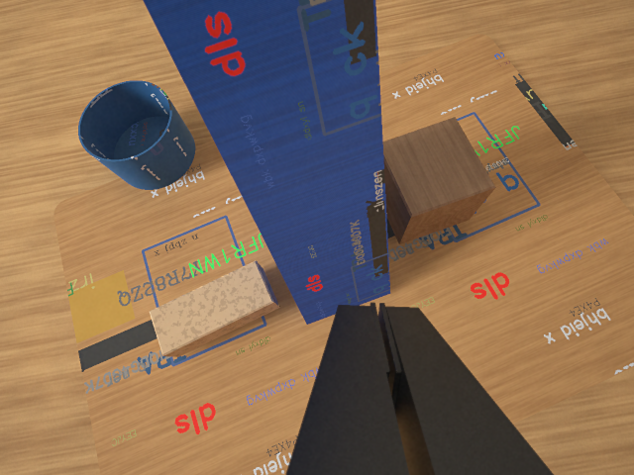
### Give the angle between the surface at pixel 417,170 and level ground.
0°

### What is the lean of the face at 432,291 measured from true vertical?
90°

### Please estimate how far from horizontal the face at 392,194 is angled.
90°

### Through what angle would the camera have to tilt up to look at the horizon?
70°

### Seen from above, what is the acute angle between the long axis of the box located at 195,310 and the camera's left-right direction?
25°

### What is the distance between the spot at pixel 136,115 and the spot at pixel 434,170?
194 mm

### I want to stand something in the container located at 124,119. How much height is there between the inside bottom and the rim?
31 mm

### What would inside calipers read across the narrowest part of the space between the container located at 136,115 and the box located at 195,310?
78 mm

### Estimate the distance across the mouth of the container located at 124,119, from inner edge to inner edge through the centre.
53 mm

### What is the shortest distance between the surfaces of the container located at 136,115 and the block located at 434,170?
116 mm

